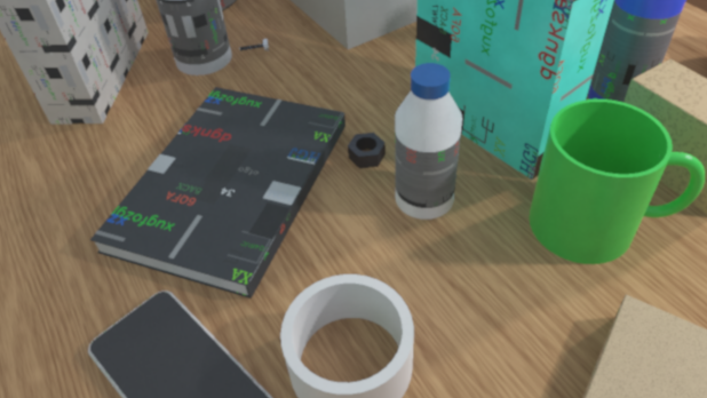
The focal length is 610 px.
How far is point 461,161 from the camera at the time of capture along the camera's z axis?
59.0 centimetres

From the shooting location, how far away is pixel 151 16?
0.800m

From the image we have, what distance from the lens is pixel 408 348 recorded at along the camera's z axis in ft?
1.343

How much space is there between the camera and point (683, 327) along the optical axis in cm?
42.6

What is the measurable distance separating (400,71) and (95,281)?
15.33 inches

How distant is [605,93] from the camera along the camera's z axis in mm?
614

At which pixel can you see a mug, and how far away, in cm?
(596,200), 44.8 cm

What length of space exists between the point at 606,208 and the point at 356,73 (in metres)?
0.341

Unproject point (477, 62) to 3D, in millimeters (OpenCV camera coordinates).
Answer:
(112, -123, 540)

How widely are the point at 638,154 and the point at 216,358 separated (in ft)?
1.211

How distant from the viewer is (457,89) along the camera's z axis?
0.583 meters

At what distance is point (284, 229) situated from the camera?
0.533 metres

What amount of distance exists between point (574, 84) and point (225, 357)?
0.360 m

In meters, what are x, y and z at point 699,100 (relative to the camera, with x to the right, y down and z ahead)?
(0.295, -0.084, 0.510)

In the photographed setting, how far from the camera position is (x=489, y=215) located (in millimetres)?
543
